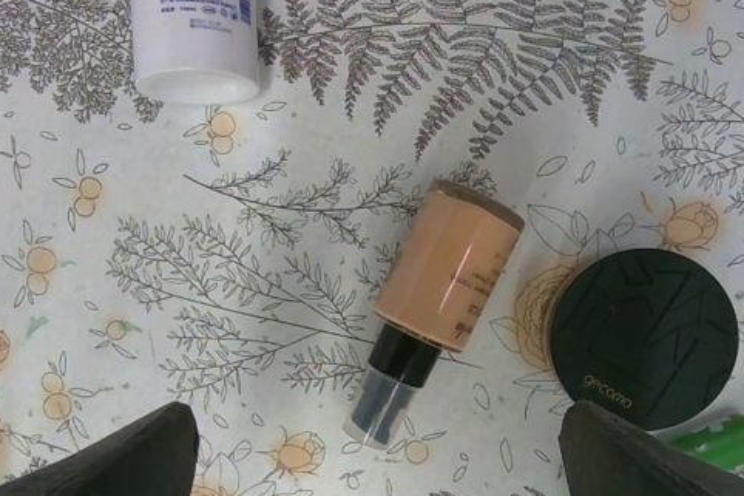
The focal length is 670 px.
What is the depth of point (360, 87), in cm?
25.7
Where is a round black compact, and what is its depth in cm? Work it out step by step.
Pixel: (645, 323)
Edge pixels: (557, 297), (730, 370)
Size in the image = sqrt((730 - 557)**2 + (370 - 297)**2) = 188 px
Physical size ~ 6.2 cm
Distance = focal length * physical size / size in the image = 670 * 6.2 / 188 = 22.1 cm
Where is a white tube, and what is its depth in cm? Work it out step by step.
Pixel: (190, 11)
Edge pixels: (133, 32), (255, 27)
Size in the image = sqrt((255 - 133)**2 + (32 - 27)**2) = 122 px
Physical size ~ 4.1 cm
Distance = focal length * physical size / size in the image = 670 * 4.1 / 122 = 22.5 cm
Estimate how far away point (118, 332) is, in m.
0.274
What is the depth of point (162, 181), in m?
0.268
